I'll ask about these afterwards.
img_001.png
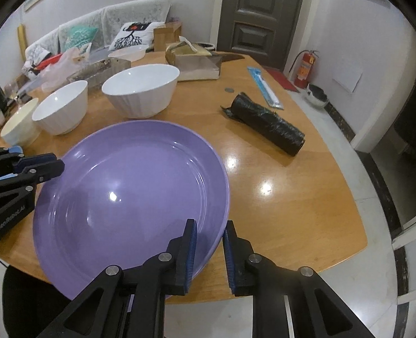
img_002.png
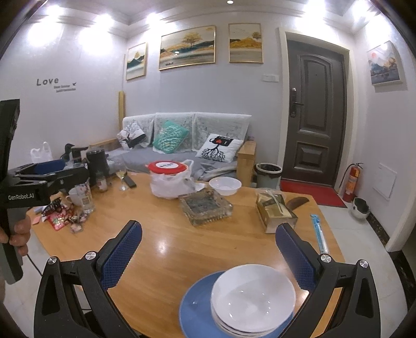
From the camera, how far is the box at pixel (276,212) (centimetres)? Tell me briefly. About 44.7 cm.
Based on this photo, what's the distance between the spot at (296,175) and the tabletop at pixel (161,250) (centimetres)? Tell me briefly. Best guess: 209.0 cm.
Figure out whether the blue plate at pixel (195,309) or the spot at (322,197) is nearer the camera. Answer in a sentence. The blue plate at pixel (195,309) is the nearer one.
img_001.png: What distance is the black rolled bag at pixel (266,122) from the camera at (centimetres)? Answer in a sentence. Its depth is about 22.3 cm.
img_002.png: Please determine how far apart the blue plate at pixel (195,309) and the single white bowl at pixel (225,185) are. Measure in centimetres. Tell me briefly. Roughly 59.4 cm in a straight line.
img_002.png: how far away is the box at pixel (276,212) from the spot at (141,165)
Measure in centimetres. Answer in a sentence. It's about 133.9 cm.
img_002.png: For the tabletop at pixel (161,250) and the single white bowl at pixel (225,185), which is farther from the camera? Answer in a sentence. The single white bowl lies farther out.
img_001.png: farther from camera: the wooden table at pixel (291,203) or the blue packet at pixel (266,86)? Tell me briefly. Farther: the blue packet
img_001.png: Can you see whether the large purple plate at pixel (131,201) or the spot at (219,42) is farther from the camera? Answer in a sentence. The more distant is the spot at (219,42).
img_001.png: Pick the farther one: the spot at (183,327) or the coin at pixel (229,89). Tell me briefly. Looks like the spot at (183,327).
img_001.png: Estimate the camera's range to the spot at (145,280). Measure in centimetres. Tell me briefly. 5.7 cm or so.
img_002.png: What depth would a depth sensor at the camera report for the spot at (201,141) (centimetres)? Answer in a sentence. It's about 184.6 cm away.
